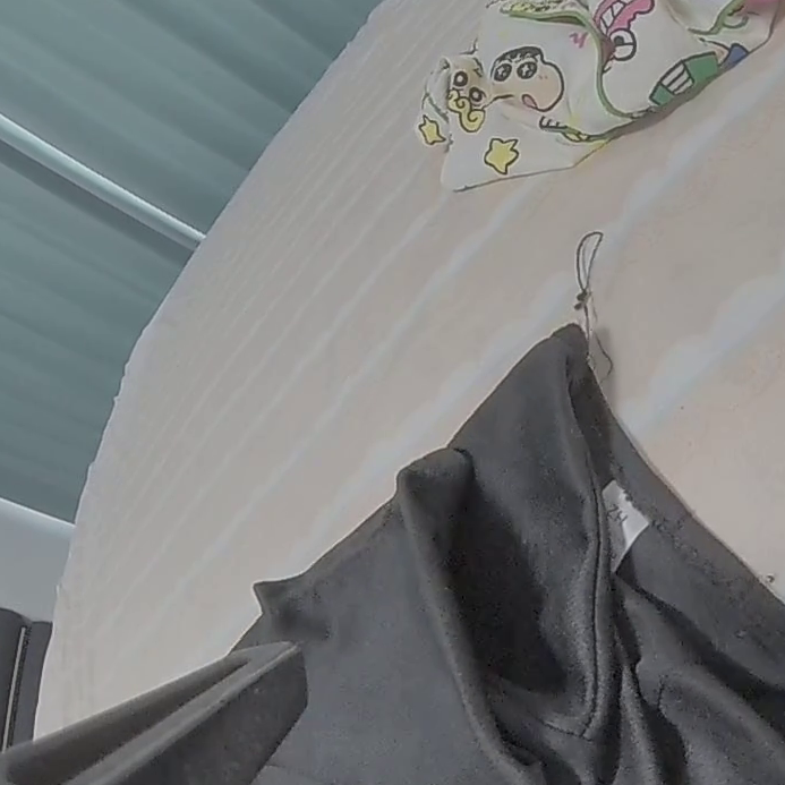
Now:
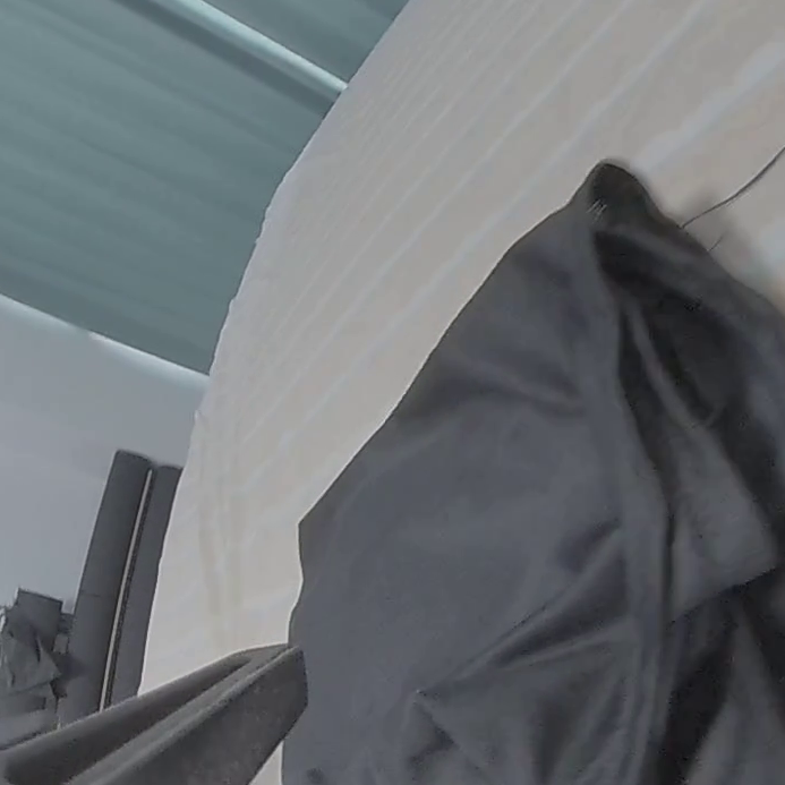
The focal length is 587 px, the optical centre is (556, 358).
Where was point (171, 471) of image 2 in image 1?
[43, 627]
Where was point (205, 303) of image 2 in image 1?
[69, 451]
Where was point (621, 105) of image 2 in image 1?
[364, 387]
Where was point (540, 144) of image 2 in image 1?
[311, 405]
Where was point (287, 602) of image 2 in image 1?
out of view
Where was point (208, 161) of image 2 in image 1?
[72, 309]
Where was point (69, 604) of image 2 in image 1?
out of view
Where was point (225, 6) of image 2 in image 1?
[86, 156]
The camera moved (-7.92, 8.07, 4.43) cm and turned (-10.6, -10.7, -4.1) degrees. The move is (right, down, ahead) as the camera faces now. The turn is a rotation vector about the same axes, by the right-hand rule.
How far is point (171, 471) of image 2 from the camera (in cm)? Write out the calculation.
In image 1: (43, 627)
Lens distortion: too large to triangulate
Depth by eye ≈ 210.3 cm
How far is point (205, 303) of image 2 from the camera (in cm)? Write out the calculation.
In image 1: (69, 451)
Lens distortion: too large to triangulate
Depth by eye ≈ 212.3 cm
